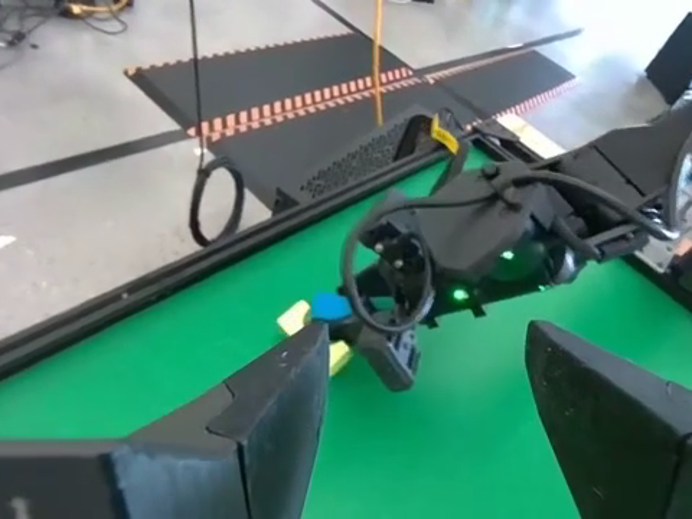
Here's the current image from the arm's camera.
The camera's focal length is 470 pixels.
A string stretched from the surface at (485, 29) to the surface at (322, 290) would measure 3.83 m.
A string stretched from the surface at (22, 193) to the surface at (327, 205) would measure 1.40 m.
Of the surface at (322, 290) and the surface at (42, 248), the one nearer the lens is the surface at (322, 290).
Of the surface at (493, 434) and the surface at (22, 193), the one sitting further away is the surface at (22, 193).
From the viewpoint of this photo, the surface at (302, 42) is 2.65 m away.
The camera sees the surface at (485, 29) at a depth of 3.62 m.
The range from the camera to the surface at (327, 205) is 0.53 m.
